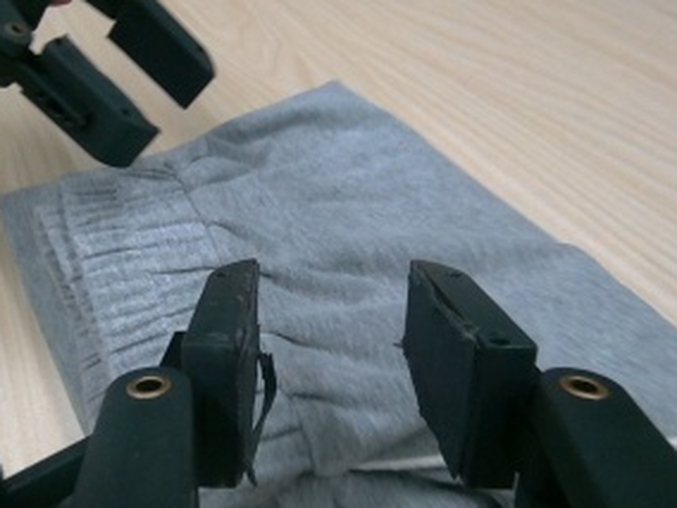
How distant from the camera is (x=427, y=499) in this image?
0.13 m

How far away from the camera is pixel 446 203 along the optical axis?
22.5 cm

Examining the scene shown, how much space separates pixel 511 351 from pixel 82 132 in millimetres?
147

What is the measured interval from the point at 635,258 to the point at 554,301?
7.0cm

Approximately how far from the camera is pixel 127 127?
0.510ft

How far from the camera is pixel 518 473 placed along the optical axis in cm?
7.2

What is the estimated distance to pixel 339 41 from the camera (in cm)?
34.3

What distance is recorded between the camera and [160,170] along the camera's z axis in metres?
0.25

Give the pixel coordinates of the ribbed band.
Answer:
(106, 277)

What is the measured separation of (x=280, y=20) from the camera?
14.18 inches

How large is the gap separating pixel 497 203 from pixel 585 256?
0.131 feet

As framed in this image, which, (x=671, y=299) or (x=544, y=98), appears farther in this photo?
(x=544, y=98)

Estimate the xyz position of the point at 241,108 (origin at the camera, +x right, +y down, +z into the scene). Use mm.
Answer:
(-56, -84, 297)

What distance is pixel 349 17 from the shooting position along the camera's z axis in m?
0.36

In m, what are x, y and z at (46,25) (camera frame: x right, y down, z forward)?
(-0.210, -0.165, 0.355)

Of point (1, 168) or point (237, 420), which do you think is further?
point (1, 168)

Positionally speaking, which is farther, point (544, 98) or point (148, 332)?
point (544, 98)
